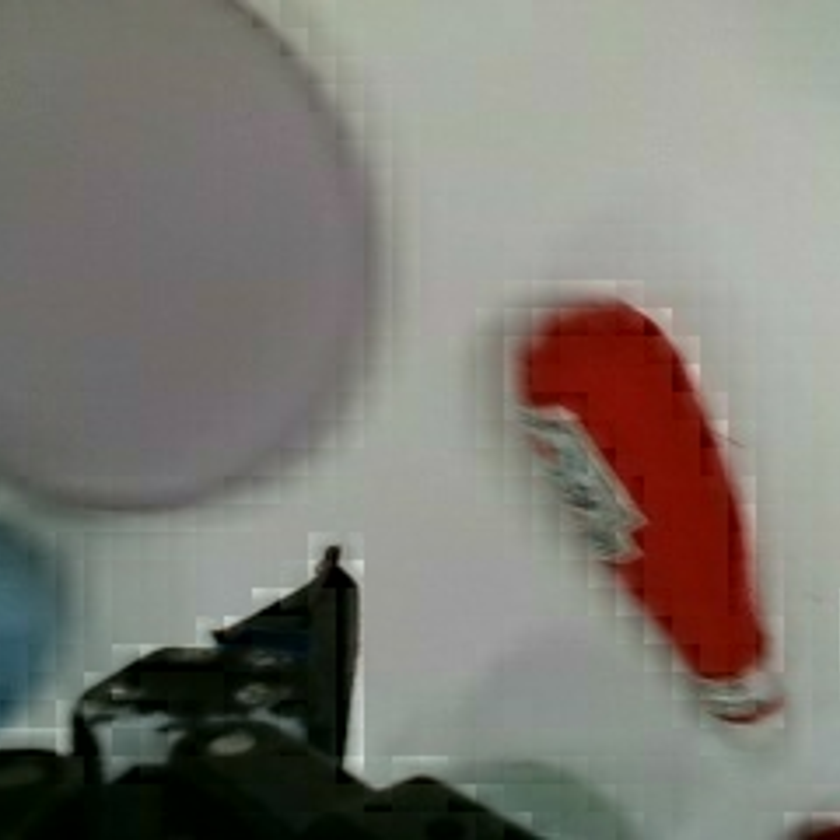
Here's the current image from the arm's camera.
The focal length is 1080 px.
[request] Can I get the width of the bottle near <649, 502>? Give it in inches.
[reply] roughly 2.4 inches
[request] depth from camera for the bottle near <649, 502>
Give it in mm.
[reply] roughly 437 millimetres
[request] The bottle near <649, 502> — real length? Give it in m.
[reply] roughly 0.190 metres
